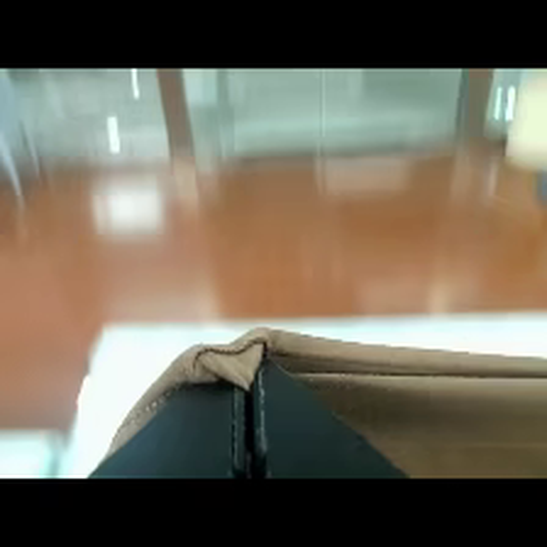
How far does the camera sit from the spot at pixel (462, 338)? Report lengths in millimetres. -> 880 mm
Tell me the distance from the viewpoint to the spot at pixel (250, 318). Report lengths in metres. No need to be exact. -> 0.95 m
